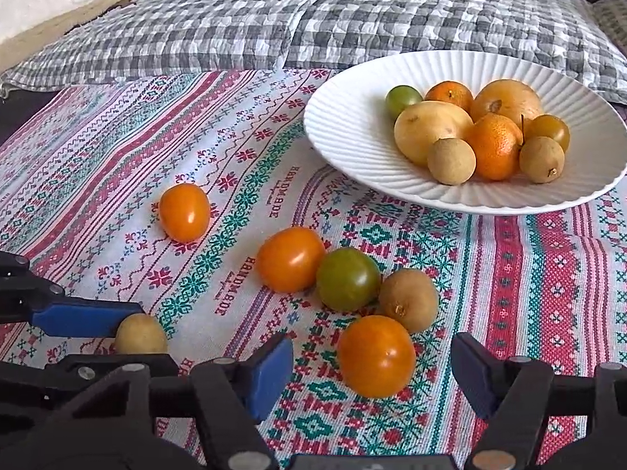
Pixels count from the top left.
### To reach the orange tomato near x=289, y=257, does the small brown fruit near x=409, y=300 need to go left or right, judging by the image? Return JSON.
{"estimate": "left"}

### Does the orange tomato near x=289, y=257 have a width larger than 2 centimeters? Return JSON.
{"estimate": true}

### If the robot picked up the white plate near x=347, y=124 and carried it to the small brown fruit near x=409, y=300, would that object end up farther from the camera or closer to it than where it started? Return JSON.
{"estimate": "closer"}

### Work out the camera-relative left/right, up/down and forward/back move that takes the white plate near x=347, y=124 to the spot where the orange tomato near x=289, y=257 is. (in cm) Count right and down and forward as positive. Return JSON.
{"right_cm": -2.4, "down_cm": 8.5, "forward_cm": -7.0}

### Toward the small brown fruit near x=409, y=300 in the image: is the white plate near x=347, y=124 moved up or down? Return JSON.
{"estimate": "down"}

